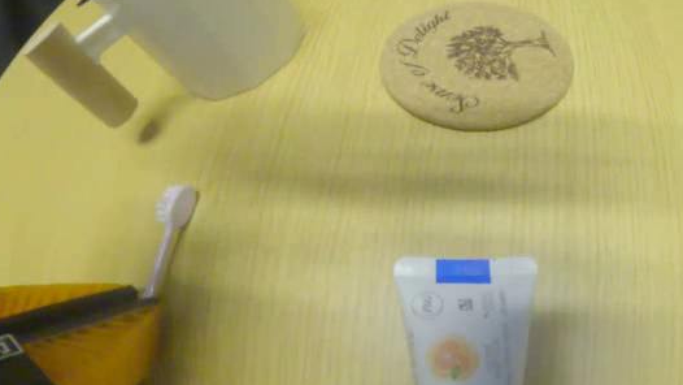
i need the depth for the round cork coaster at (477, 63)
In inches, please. The range from the camera to the round cork coaster at (477, 63) is 6.8 inches.
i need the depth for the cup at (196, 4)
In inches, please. The range from the camera to the cup at (196, 4) is 5.9 inches.
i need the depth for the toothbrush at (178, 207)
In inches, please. The range from the camera to the toothbrush at (178, 207) is 7.1 inches.
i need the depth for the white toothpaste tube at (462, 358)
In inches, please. The range from the camera to the white toothpaste tube at (462, 358) is 3.7 inches.
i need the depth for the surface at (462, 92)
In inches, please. The range from the camera to the surface at (462, 92) is 6.6 inches.
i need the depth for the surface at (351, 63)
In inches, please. The range from the camera to the surface at (351, 63) is 7.9 inches.
